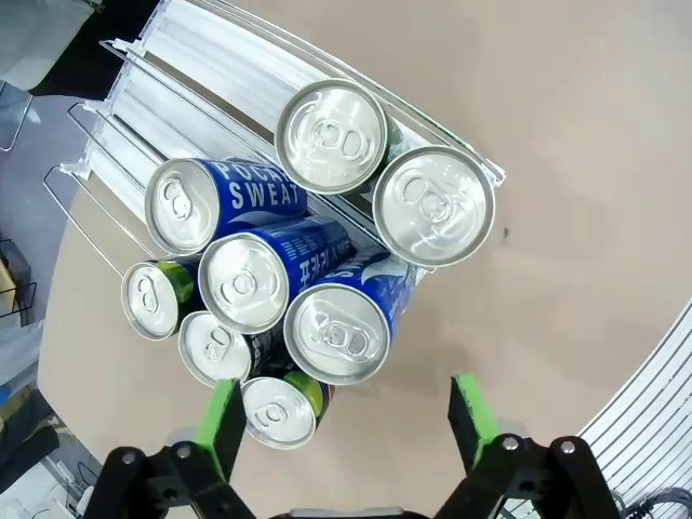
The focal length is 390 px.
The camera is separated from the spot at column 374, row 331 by 0.179m.
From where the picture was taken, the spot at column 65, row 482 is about 2.045m away.
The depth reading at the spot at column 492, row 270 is 0.296m.
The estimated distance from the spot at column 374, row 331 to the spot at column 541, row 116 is 0.218m.
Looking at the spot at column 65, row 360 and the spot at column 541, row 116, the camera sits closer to the spot at column 541, row 116.
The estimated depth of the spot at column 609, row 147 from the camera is 0.254m.
